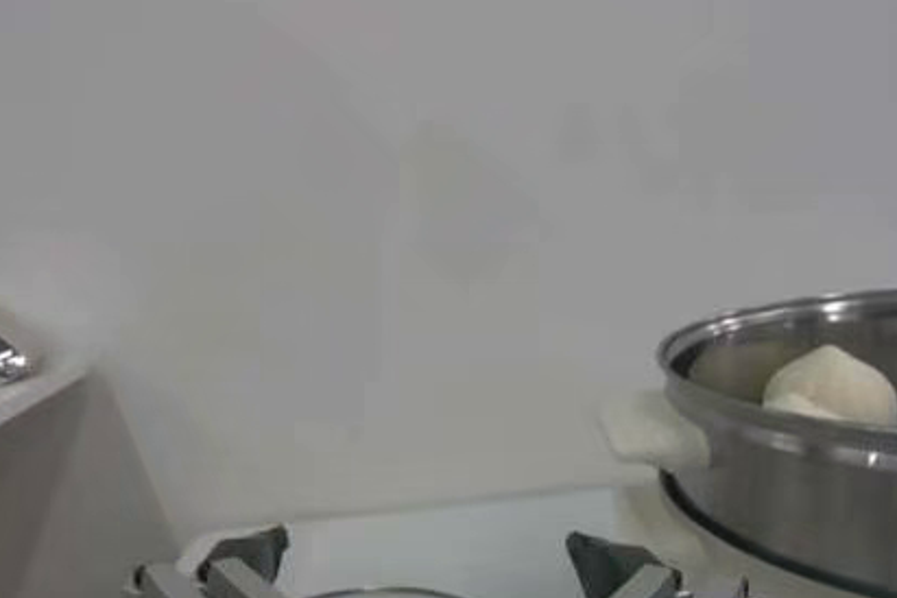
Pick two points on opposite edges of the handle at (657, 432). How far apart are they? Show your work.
Actual size ≈ 4.9 cm
Edge pixels: (603, 432), (701, 432)
Size in the image = 701 - 603 = 98 px
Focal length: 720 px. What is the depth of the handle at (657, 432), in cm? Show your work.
Distance = focal length × actual size / size in the image = 720 × 4.9 / 98 = 36.0 cm
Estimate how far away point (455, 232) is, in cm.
69.6
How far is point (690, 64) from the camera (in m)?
0.648
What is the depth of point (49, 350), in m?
0.742
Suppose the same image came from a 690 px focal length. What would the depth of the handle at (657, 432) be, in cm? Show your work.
Distance = focal length × actual size / size in the image = 690 × 4.9 / 98 = 34.5 cm
